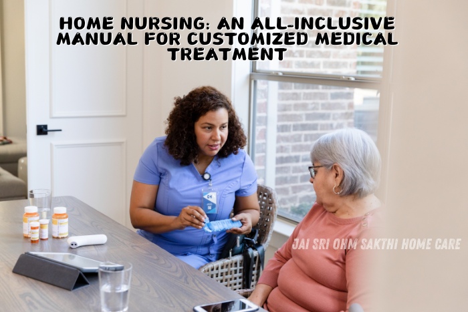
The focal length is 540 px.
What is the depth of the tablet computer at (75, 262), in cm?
165.2
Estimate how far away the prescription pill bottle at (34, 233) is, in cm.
189.9
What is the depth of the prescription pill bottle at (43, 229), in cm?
194.5
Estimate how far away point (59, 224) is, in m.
1.956
